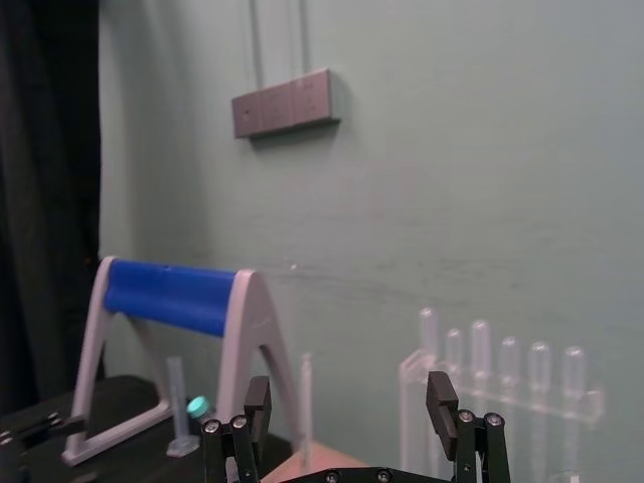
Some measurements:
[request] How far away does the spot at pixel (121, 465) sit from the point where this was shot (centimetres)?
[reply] ~53.2 centimetres.
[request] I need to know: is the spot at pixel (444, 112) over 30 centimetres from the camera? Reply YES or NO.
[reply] YES.
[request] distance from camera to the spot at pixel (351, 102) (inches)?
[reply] ~28.9 inches.
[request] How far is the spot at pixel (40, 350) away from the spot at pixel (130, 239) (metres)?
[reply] ~0.485 metres.
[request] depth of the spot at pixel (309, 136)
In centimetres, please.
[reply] ~80.0 centimetres.
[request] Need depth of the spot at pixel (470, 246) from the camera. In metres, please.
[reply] ~0.641 metres.
